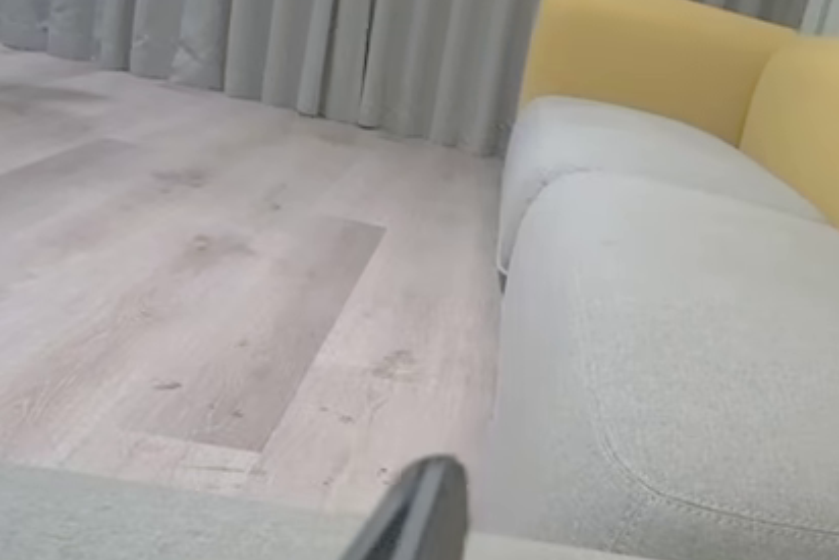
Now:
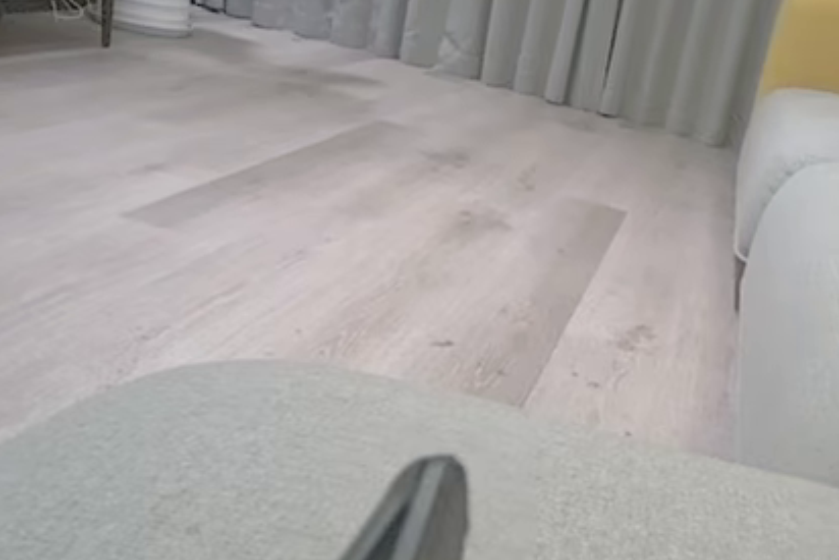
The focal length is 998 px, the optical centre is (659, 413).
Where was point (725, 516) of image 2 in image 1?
out of view
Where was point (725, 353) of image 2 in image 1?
[492, 373]
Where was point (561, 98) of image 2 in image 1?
[314, 110]
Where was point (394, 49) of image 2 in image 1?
[121, 61]
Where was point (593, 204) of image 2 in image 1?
[349, 222]
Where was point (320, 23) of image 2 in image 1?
[34, 33]
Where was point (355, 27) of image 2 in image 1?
[75, 37]
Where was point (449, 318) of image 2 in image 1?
[178, 357]
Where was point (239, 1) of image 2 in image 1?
out of view
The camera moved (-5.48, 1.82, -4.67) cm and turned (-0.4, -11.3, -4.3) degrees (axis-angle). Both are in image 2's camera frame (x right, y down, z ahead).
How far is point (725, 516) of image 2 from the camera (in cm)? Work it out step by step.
In image 1: out of view, so can't triangulate
Estimated depth: about 39.9 cm
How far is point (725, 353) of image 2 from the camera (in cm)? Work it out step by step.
In image 1: (492, 373)
Lens distortion: small
With the camera's turn undone = (492, 373) rotated by (0.4, 11.3, 4.3) degrees = (694, 362)
Parallax in x = 694 - 725 = -31 px
Pixels from centre = 694 - 659 = 35 px
Depth = (focal length * move right - pixels from centre * move ahead) / parallax = (998 * (-5.48) - 35 * (-4.67)) / (-31) = (-5469.04 - (-163.45)) / (-31) = -5305.59 / (-31) = 171.1 cm
